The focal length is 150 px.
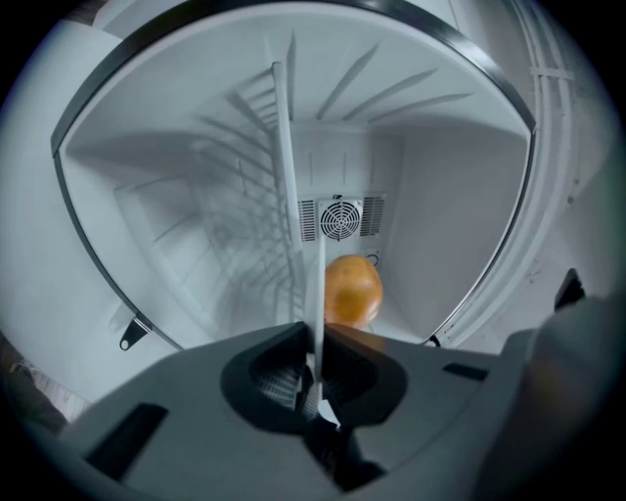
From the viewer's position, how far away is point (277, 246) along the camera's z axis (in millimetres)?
308

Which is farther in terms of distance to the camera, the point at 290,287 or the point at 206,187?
the point at 290,287

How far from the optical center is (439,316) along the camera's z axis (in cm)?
20.0

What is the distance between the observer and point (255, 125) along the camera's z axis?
0.579 feet

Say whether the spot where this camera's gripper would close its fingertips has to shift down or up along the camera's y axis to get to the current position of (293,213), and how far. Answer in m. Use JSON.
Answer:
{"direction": "up", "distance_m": 0.078}

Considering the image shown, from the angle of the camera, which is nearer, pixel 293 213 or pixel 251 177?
pixel 293 213

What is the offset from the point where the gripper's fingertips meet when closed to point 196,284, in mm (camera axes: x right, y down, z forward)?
(-190, -1, 81)

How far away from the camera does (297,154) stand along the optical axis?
21.9 cm

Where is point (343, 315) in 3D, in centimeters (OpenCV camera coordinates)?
(3.2, 6.9, 14.7)

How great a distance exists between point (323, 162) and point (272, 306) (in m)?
0.316

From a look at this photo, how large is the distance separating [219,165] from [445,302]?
0.444m

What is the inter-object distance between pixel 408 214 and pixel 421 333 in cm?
24.4

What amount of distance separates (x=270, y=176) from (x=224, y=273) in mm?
218

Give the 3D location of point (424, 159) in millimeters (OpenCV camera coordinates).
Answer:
(185, -154, 189)

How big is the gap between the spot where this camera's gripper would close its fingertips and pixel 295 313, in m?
0.218

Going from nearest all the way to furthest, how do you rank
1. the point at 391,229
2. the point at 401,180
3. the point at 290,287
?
1. the point at 401,180
2. the point at 391,229
3. the point at 290,287

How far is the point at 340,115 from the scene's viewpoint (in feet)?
0.517

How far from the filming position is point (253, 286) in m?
0.361

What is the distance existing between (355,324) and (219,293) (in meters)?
0.256

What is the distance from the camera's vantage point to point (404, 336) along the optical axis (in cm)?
24.8

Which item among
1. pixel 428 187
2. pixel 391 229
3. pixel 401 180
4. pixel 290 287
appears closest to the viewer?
pixel 428 187

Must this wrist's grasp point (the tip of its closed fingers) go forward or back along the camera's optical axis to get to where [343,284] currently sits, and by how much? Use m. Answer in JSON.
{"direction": "forward", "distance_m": 0.038}

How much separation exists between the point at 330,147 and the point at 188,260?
287 mm

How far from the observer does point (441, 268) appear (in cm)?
19.7

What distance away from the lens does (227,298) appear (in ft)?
0.928

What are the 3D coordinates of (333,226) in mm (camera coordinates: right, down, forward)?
(40, -48, 291)

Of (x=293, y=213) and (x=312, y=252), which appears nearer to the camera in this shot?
(x=293, y=213)
